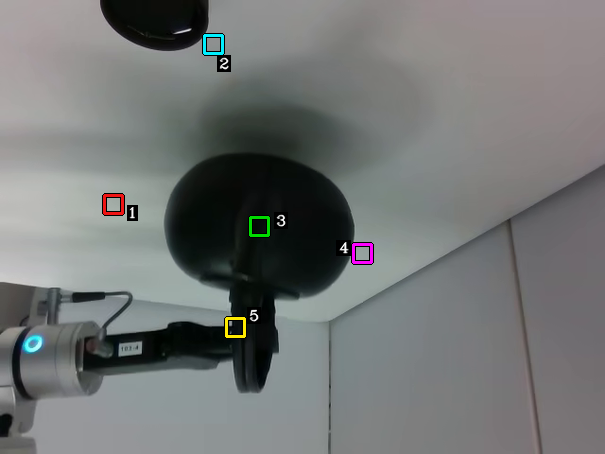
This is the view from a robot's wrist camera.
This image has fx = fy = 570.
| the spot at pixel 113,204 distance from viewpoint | 534 mm |
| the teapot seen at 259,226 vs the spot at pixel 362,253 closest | The teapot seen at 259,226 |
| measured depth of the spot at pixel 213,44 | 344 mm |
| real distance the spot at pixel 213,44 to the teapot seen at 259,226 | 111 mm |
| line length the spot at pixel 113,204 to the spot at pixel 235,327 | 238 mm |
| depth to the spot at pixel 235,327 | 356 mm |
